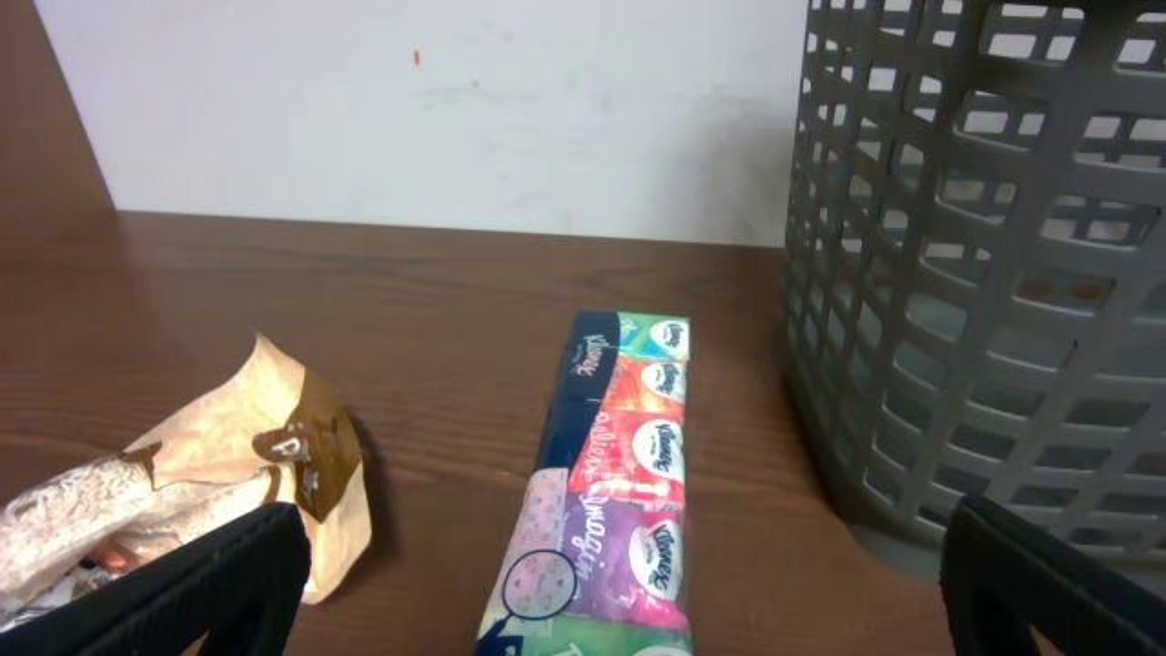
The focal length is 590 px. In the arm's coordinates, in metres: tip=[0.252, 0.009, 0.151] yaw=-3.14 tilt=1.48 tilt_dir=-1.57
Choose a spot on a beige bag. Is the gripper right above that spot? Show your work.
Beige bag: pixel (239, 483)
Going straight down, the gripper lands: below the picture
Offset right in the picture ≈ -0.159 m
Offset up in the picture ≈ 0.133 m
Picture right, in the arm's axes = (cos(yaw), sin(yaw)) = (cos(-3.14), sin(-3.14)) = (-1.000, -0.002)
Picture up, in the arm's axes = (-sin(yaw), cos(yaw)) = (0.002, -1.000)
Move = offset right × picture right + offset up × picture up = -0.159 × (-1.000, -0.002) + 0.133 × (0.002, -1.000) = (0.159, -0.133) m
Goal = tip + move = (0.252, 0.009) + (0.159, -0.133) = (0.411, -0.124) m
Length of the move = √(0.159² + (-0.133)²) = 0.207 m
Lined up (within 0.02 m)? 0.207 ≥ 0.02, so no
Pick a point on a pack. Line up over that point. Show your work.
Pack: pixel (611, 483)
Going straight down, the gripper lands: below the picture
Offset right in the picture ≈ 0.014 m
Offset up in the picture ≈ 0.114 m
Picture right, in the arm's axes = (cos(yaw), sin(yaw)) = (cos(-3.14), sin(-3.14)) = (-1.000, -0.002)
Picture up, in the arm's axes = (-sin(yaw), cos(yaw)) = (0.002, -1.000)
Move = offset right × picture right + offset up × picture up = 0.014 × (-1.000, -0.002) + 0.114 × (0.002, -1.000) = (-0.014, -0.114) m
Goal = tip + move = (0.252, 0.009) + (-0.014, -0.114) = (0.238, -0.105) m
Length of the move = √((-0.014)² + (-0.114)²) = 0.115 m
Lined up before moving (within 0.02 m)? 0.115 ≥ 0.02, so no
